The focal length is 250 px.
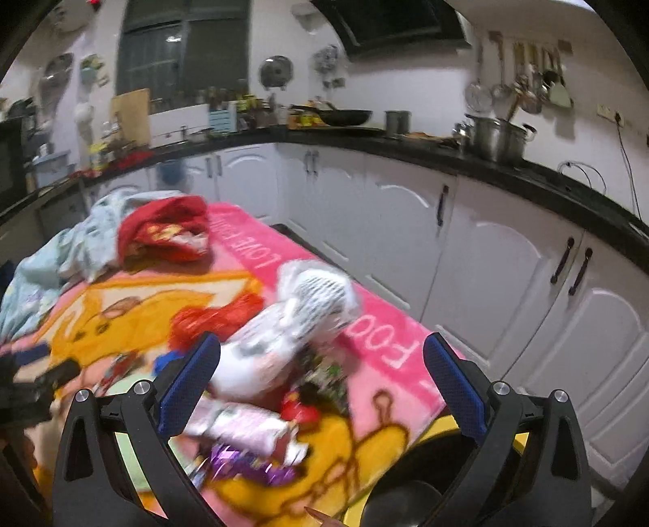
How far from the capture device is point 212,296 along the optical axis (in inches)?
14.03

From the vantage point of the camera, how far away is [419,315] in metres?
0.893

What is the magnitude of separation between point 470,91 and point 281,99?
5.086 feet

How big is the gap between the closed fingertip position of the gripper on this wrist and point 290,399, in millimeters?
111

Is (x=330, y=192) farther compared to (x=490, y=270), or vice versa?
(x=330, y=192)

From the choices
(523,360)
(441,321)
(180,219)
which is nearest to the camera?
(180,219)

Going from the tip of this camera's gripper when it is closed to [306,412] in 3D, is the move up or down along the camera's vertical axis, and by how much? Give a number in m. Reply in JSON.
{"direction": "down", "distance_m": 0.091}

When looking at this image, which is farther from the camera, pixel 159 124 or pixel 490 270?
pixel 159 124

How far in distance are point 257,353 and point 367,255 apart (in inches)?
35.99

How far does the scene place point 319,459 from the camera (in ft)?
0.551

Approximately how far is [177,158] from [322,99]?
4.071 feet

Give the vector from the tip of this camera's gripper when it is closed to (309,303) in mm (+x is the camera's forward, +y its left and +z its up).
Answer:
(83, 12, 4)

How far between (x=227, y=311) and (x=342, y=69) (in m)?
1.967

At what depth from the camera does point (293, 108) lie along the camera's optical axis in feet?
3.637

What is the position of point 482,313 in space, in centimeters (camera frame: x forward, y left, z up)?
(64.0, -49.1, -14.5)

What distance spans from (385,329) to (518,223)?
48.4 centimetres

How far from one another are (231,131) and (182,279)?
5.839ft

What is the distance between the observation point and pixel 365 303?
1.147 feet

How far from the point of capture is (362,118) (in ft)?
3.937

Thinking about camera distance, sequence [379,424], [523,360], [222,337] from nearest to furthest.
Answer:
[379,424]
[222,337]
[523,360]

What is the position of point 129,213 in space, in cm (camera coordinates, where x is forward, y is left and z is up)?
(43.6, 44.2, 12.0)

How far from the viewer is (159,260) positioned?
44.0cm

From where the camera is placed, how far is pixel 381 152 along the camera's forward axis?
792mm

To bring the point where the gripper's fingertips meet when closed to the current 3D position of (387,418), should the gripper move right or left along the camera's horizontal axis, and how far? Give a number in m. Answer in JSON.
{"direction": "right", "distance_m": 0.062}

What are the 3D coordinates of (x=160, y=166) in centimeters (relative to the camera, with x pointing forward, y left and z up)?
(110.9, 91.3, 56.5)

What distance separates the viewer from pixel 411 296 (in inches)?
35.49

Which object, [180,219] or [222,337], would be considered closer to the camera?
[222,337]
